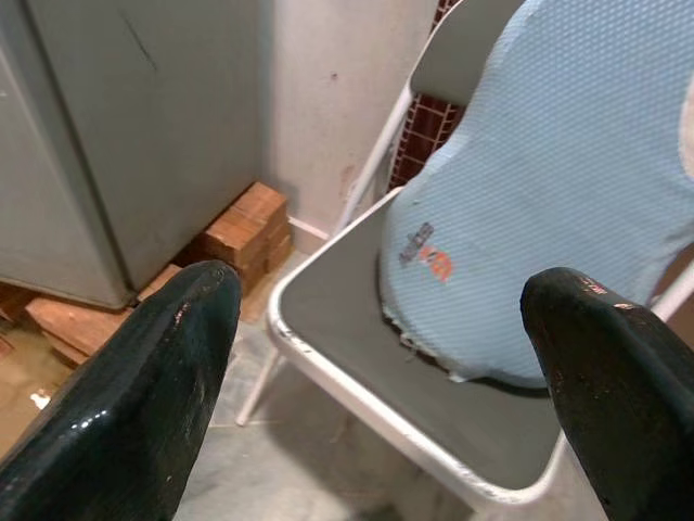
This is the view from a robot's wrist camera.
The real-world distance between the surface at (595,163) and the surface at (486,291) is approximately 17 cm.
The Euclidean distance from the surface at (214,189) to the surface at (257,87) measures 21 cm.
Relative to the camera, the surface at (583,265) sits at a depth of 46 cm.
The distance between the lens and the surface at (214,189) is 83 cm.
